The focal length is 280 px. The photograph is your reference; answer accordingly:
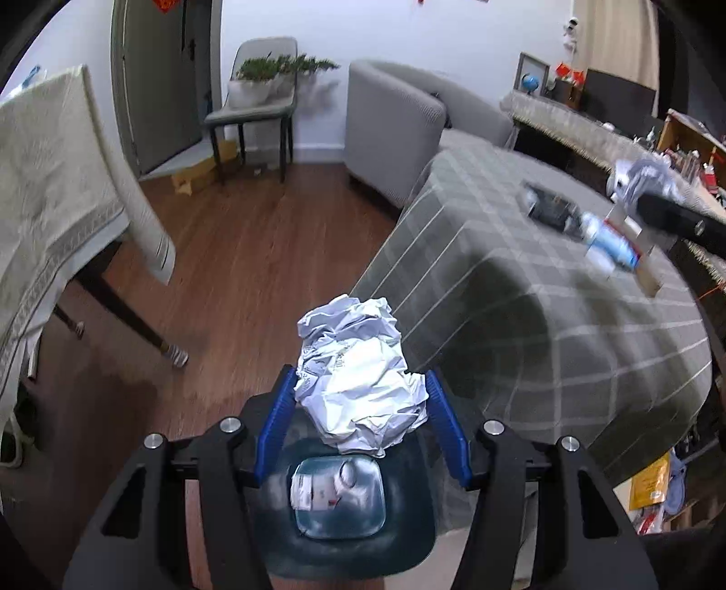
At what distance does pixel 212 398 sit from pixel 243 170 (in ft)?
4.62

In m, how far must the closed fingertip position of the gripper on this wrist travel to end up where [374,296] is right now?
0.18

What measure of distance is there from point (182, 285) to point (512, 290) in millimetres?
965

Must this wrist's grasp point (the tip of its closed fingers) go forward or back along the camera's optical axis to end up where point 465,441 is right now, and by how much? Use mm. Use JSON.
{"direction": "back", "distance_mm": 59}

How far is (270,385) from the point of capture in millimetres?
630

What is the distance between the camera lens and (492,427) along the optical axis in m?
0.07

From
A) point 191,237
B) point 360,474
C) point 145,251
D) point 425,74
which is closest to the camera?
point 145,251

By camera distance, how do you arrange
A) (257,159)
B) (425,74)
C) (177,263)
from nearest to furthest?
1. (177,263)
2. (425,74)
3. (257,159)

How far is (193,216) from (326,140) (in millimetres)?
904

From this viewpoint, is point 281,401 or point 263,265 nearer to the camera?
point 281,401

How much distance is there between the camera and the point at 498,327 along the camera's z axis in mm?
199

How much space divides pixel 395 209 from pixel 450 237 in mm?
1086

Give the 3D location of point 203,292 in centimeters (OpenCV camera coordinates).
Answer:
(-51.0, -2.9, 80.5)

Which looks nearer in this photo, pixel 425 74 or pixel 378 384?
pixel 378 384

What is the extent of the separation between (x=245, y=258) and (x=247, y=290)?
16.5 centimetres

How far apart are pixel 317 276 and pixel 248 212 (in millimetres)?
539

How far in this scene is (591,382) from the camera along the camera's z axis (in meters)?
0.12

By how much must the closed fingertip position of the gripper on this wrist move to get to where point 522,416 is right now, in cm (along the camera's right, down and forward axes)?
(11.4, 4.7, 3.1)

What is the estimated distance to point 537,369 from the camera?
15.1 cm

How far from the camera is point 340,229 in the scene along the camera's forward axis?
107.7 cm

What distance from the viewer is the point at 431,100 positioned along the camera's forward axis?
28.31 inches

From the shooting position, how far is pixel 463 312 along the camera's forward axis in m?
0.22

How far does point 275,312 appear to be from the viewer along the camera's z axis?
0.78 meters

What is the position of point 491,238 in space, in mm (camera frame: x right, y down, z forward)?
(95, -45, 183)

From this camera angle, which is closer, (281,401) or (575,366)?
(281,401)

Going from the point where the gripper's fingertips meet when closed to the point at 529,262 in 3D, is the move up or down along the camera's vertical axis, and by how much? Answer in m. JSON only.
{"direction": "up", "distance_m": 0.062}

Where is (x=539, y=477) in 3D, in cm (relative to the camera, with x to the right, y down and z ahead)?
(5.4, 5.4, 5.9)
